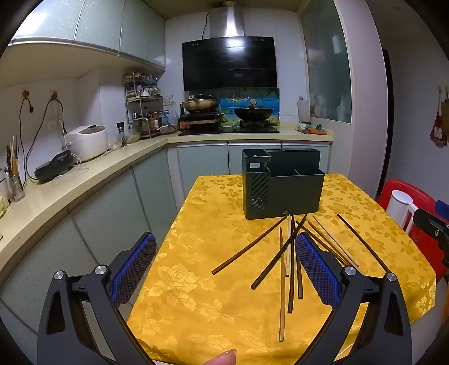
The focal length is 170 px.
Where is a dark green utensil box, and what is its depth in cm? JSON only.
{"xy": [283, 181], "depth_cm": 39.4}
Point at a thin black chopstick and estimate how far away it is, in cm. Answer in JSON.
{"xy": [261, 237], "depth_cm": 36.7}
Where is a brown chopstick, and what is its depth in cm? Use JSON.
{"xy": [354, 231], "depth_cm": 33.4}
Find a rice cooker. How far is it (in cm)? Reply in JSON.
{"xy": [87, 141], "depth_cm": 74.1}
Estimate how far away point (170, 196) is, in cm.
129.1
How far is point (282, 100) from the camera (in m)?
1.463
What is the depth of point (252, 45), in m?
1.152
